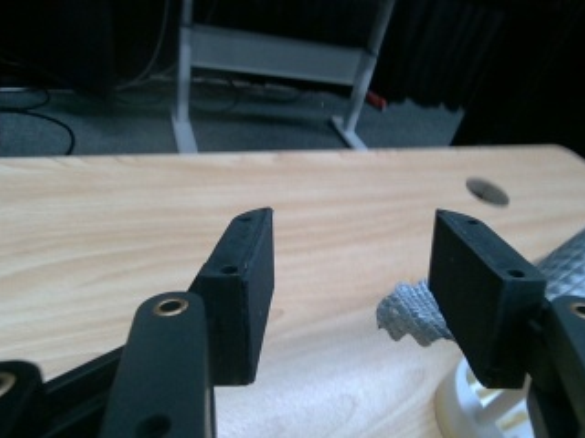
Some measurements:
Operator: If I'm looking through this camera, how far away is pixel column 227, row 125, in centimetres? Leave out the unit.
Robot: 166
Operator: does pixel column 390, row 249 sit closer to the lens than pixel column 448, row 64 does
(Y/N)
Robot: Y
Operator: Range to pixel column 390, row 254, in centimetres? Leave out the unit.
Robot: 31
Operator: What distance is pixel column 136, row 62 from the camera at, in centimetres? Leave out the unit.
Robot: 167
